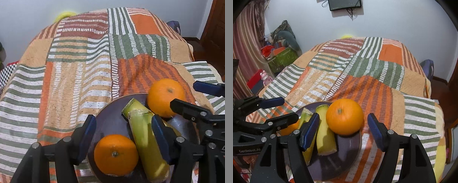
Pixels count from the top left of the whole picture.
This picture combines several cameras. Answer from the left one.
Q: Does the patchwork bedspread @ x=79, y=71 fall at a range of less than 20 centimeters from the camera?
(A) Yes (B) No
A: (B) No
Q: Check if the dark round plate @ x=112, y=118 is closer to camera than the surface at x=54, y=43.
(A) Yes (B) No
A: (A) Yes
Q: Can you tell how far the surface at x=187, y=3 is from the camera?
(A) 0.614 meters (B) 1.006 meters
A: (B) 1.006 meters
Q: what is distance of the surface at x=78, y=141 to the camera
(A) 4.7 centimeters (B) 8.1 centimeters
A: (B) 8.1 centimeters
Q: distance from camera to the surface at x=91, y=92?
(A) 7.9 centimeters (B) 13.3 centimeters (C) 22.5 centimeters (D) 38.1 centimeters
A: (C) 22.5 centimeters
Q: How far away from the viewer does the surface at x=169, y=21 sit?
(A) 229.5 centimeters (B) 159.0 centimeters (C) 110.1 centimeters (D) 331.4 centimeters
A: (C) 110.1 centimeters
